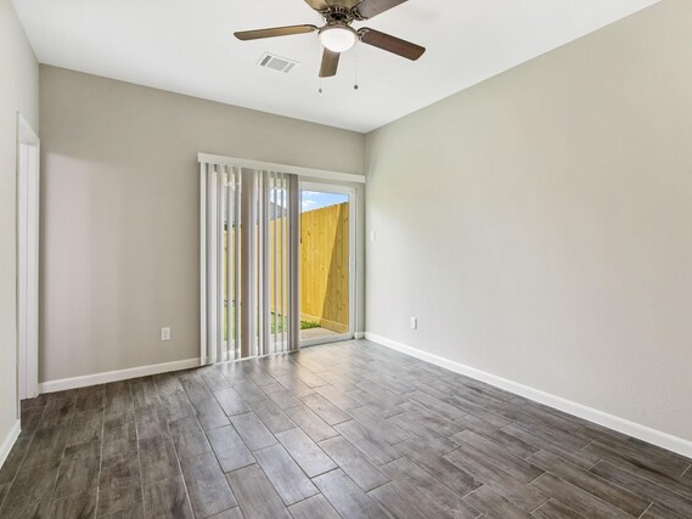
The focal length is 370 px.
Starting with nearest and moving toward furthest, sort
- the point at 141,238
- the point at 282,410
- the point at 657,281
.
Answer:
the point at 657,281 → the point at 282,410 → the point at 141,238

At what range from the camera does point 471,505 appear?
174cm

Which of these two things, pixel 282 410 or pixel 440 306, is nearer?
pixel 282 410

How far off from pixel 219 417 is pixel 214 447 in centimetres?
42

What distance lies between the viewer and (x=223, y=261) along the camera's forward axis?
154 inches

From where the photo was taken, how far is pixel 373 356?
13.5 feet

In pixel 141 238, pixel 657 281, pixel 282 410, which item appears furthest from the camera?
pixel 141 238

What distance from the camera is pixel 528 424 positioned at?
2518mm

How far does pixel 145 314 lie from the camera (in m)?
3.58

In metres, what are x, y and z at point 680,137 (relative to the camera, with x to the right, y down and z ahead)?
(2.01, -0.73, 2.12)

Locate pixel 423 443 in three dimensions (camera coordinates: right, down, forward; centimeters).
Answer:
(50, 116, 231)

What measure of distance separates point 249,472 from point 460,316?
2.33 metres

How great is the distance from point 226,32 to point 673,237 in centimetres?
326

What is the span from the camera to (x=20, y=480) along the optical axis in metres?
2.01

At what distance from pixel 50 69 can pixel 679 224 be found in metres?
4.82

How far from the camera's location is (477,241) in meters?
3.39

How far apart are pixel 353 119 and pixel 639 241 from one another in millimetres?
3188

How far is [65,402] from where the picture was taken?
2.99 m

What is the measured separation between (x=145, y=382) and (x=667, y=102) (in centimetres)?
449

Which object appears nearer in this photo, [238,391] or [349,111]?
[238,391]

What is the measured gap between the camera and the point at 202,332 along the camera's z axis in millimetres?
3804

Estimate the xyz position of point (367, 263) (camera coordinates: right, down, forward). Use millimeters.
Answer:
(299, 49, 4886)

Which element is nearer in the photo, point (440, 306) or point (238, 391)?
point (238, 391)
